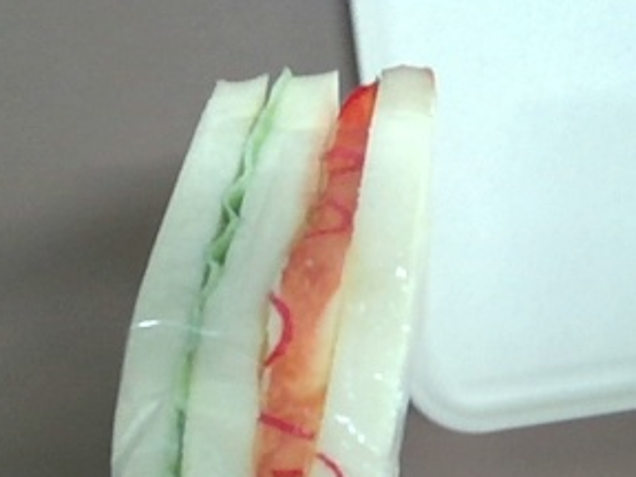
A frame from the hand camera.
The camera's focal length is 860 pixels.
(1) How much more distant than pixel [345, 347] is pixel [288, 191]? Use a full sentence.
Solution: With pixel [345, 347] set to zero depth, pixel [288, 191] sits at 0.022 m.
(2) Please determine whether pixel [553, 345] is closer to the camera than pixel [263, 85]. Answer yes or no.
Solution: No
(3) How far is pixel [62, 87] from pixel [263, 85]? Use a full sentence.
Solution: Measured point to point, pixel [62, 87] and pixel [263, 85] are 0.176 m apart.
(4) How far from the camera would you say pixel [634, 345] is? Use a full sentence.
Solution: The camera is separated from pixel [634, 345] by 0.352 m.
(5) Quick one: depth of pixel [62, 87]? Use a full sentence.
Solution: The camera is separated from pixel [62, 87] by 0.335 m.
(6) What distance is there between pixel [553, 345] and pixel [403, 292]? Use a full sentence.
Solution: In the real scene, pixel [553, 345] and pixel [403, 292] are separated by 0.232 m, point to point.
